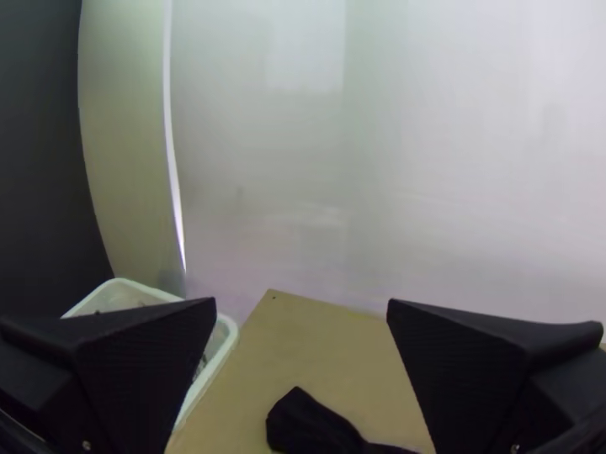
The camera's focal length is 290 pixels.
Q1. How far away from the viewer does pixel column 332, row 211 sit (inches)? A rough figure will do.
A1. approximately 26 inches

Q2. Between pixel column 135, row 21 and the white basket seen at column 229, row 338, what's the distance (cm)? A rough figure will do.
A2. approximately 92 centimetres

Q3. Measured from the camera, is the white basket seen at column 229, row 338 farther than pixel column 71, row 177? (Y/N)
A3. N

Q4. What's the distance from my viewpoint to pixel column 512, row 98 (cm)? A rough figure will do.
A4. approximately 42 centimetres

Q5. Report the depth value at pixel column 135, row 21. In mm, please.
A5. approximately 611 millimetres

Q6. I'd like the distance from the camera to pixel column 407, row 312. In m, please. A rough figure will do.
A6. approximately 0.09 metres

